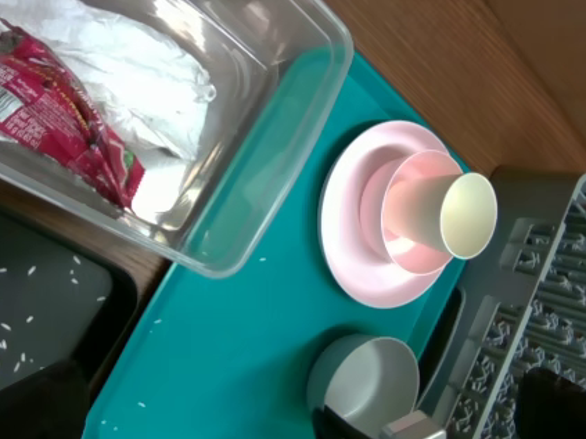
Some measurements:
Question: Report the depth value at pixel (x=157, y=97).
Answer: 31.1 centimeters.

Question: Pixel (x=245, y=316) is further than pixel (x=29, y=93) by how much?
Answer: 14.2 centimeters.

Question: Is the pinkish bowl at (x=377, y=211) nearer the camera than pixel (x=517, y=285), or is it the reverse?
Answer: The pinkish bowl at (x=377, y=211).

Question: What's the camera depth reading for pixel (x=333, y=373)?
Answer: 41.1 centimeters.

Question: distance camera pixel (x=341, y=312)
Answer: 44.8 centimeters.

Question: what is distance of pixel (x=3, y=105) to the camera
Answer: 25.1 centimeters.

